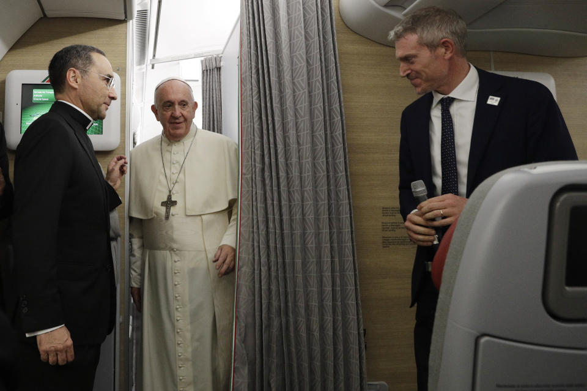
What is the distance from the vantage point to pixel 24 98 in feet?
8.00

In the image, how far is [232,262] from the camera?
2.53 meters

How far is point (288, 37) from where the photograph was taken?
2.52 metres

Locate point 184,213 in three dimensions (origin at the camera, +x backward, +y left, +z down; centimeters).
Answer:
(-261, 62, 10)

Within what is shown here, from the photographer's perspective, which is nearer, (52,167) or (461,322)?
(461,322)

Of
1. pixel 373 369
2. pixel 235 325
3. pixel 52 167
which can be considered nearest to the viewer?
pixel 52 167

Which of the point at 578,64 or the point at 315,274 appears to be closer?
the point at 315,274

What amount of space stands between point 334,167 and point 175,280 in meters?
1.09

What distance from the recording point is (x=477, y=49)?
3082 millimetres

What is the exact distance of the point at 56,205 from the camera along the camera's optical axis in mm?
1663

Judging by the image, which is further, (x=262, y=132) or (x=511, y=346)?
(x=262, y=132)

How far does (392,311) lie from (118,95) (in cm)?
210

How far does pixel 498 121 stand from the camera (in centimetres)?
191

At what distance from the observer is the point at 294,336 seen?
2.39m

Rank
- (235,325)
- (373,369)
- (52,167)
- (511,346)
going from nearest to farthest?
(511,346) < (52,167) < (235,325) < (373,369)

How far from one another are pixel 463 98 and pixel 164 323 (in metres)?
1.92

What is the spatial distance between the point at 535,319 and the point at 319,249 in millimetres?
1699

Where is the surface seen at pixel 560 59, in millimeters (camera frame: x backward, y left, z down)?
(-3230, -1896, -968)

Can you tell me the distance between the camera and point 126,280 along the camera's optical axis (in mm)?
2551

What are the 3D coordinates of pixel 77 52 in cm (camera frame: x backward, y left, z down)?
(-201, 95, -63)

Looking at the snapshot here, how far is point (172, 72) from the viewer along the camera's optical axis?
20.2ft

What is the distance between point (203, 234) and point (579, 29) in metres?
2.55

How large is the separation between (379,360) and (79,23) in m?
2.68
